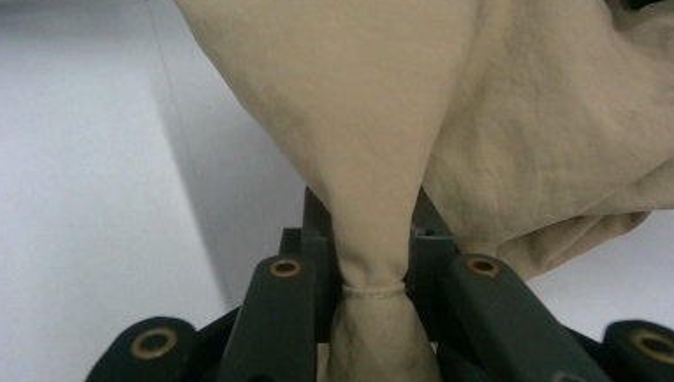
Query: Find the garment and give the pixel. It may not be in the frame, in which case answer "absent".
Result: (375, 238)
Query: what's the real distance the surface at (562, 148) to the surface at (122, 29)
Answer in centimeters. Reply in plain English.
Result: distance from the surface at (562, 148) to the surface at (122, 29) is roughly 24 cm
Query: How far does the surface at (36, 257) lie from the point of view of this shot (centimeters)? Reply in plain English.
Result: In this image, the depth of the surface at (36, 257) is roughly 16 cm.
